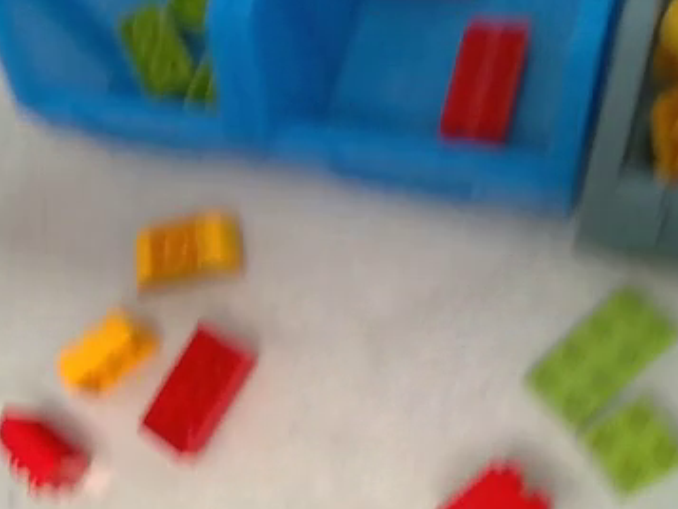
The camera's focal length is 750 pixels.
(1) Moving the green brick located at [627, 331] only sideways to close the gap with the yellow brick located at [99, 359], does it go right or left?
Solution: left
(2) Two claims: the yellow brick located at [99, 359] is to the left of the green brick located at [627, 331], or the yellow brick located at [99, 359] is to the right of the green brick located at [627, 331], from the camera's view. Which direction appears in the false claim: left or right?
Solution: right
